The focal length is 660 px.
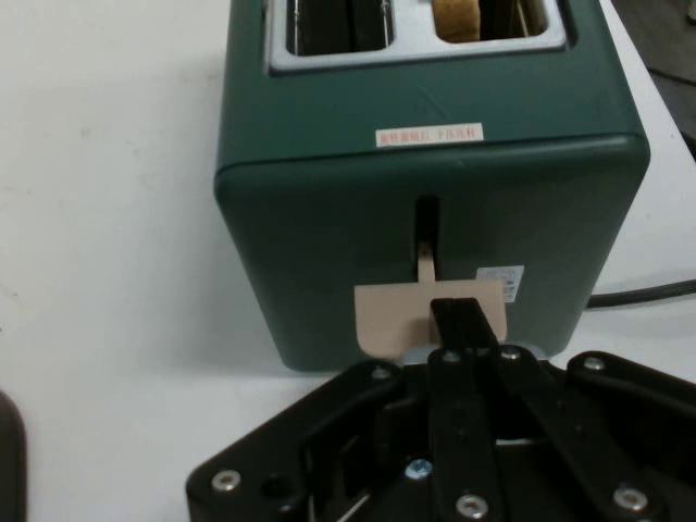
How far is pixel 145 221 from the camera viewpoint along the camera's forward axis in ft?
1.270

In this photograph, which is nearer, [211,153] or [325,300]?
[325,300]

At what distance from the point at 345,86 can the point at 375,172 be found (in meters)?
0.033

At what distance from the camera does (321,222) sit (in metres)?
0.205

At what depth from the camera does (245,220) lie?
0.203 meters

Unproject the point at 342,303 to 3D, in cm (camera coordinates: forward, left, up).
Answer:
(25.2, 0.3, -1.7)

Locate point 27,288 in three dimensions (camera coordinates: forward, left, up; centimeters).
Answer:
(36.9, 17.8, -1.6)

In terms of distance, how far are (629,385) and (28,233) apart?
1.158 feet

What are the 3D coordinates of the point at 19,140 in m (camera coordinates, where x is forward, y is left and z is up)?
(0.428, 0.212, 0.077)

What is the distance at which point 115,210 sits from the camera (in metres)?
0.393

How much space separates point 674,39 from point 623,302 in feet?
3.467

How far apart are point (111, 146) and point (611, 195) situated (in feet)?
1.056

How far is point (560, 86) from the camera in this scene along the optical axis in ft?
0.646

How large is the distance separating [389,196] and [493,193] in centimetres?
3.1

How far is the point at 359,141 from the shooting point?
193 millimetres

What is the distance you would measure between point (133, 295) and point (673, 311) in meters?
0.285

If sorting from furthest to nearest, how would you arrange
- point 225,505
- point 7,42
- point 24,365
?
point 7,42 → point 24,365 → point 225,505

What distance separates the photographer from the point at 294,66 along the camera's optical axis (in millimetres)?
209

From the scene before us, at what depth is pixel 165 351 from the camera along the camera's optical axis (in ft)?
1.126

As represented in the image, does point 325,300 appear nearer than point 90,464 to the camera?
Yes

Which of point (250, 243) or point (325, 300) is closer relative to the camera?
point (250, 243)

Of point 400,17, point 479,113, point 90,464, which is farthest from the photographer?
point 90,464

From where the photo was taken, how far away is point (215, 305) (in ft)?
1.165
